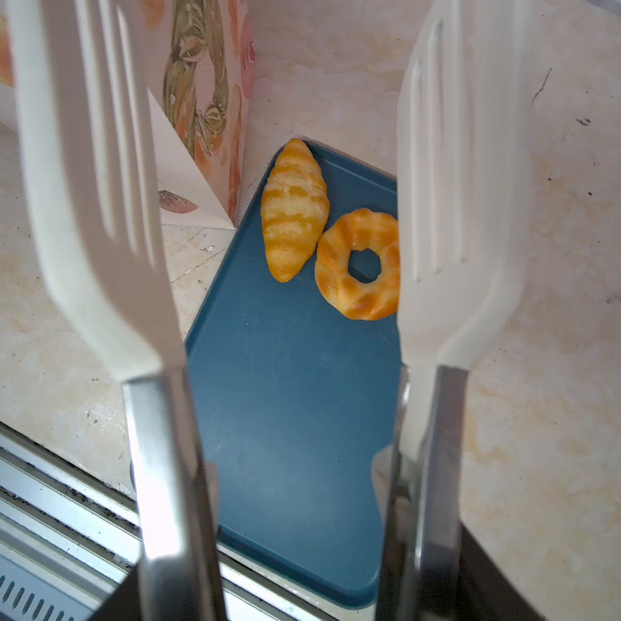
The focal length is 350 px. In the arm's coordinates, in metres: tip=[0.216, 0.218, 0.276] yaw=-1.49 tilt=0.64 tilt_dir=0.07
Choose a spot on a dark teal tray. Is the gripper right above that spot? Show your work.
Dark teal tray: at (295, 371)
Spot straight below the gripper: (300, 405)
Error right in the picture ≈ -0.005 m
Error up in the picture ≈ 0.032 m
Picture right, in the arm's axes = (cos(yaw), sin(yaw)) = (cos(-1.49), sin(-1.49)) = (0.081, -0.997)
Picture up, in the arm's axes = (-sin(yaw), cos(yaw)) = (0.997, 0.081)
Move = error right · picture right + error up · picture up = -0.005 · (0.081, -0.997) + 0.032 · (0.997, 0.081) = (0.031, 0.008) m
New position = tip + move = (0.216, 0.218) + (0.031, 0.008) = (0.247, 0.226) m
Distance to move = √(0.031² + 0.008²) = 0.032 m
Lined up (within 0.02 m)? 0.032 ≥ 0.02, so no
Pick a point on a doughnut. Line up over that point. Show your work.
Doughnut: at (364, 229)
Spot straight below the gripper: (300, 405)
Error right in the picture ≈ 0.062 m
Error up in the picture ≈ 0.161 m
Picture right, in the arm's axes = (cos(yaw), sin(yaw)) = (cos(-1.49), sin(-1.49)) = (0.081, -0.997)
Picture up, in the arm's axes = (-sin(yaw), cos(yaw)) = (0.997, 0.081)
Move = error right · picture right + error up · picture up = 0.062 · (0.081, -0.997) + 0.161 · (0.997, 0.081) = (0.166, -0.049) m
New position = tip + move = (0.216, 0.218) + (0.166, -0.049) = (0.382, 0.169) m
Distance to move = √(0.166² + (-0.049)²) = 0.173 m
Lined up already (within 0.02 m)? 0.173 ≥ 0.02, so no
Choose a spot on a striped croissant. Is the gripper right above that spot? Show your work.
Striped croissant: at (295, 197)
Spot straight below the gripper: (300, 405)
Error right in the picture ≈ -0.005 m
Error up in the picture ≈ 0.182 m
Picture right, in the arm's axes = (cos(yaw), sin(yaw)) = (cos(-1.49), sin(-1.49)) = (0.081, -0.997)
Picture up, in the arm's axes = (-sin(yaw), cos(yaw)) = (0.997, 0.081)
Move = error right · picture right + error up · picture up = -0.005 · (0.081, -0.997) + 0.182 · (0.997, 0.081) = (0.181, 0.020) m
New position = tip + move = (0.216, 0.218) + (0.181, 0.020) = (0.397, 0.238) m
Distance to move = √(0.181² + 0.020²) = 0.182 m
Lined up (within 0.02 m)? 0.182 ≥ 0.02, so no
